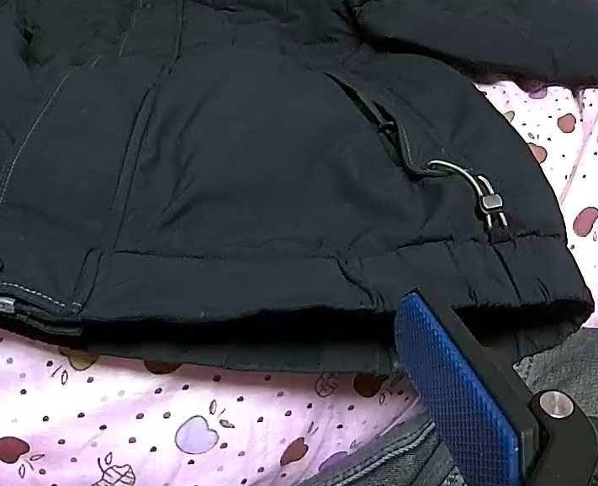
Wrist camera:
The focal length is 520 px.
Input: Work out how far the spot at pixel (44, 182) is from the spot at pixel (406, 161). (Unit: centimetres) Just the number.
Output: 18.0
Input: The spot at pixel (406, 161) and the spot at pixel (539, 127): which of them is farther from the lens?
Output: spot at pixel (539, 127)
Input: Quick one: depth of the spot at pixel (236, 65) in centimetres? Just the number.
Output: 31.4
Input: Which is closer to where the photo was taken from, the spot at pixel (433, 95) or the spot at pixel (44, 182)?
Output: spot at pixel (44, 182)
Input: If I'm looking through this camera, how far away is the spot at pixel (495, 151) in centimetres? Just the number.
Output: 27.6
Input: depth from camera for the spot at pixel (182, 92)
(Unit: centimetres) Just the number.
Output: 28.7
